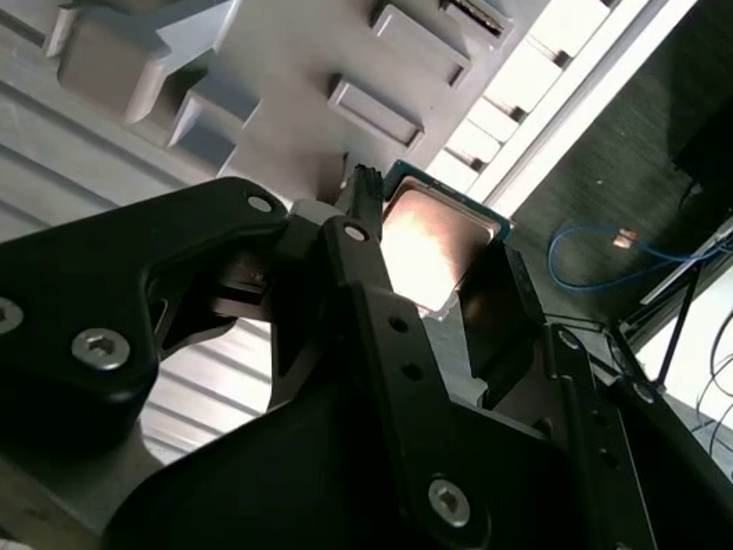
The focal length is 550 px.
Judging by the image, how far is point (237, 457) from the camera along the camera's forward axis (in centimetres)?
6.6

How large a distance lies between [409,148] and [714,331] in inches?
50.27

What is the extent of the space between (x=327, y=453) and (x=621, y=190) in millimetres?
1351

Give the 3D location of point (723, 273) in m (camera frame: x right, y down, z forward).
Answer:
(0.807, -0.003, 1.193)

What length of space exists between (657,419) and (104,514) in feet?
0.321

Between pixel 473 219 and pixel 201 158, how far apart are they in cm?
21.0

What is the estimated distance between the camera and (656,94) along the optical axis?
1.133 m

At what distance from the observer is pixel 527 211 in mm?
1299

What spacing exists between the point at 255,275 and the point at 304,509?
0.055m

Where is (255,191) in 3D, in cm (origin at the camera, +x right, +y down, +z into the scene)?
(-2.3, -1.7, 11.4)

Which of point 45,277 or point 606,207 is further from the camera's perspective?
point 606,207

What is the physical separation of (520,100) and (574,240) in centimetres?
109.6

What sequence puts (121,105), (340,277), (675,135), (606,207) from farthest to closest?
(606,207) > (675,135) > (121,105) > (340,277)

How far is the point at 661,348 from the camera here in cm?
130.3

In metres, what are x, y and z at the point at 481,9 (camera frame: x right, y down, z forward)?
(0.059, -0.137, 0.276)

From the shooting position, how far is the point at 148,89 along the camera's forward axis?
7.47 inches

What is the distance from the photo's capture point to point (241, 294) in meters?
0.111

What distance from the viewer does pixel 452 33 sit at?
0.991 ft

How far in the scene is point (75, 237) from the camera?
0.270ft

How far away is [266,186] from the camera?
1.168 ft

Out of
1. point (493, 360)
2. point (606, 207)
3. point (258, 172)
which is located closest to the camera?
point (493, 360)

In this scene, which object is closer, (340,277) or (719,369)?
(340,277)
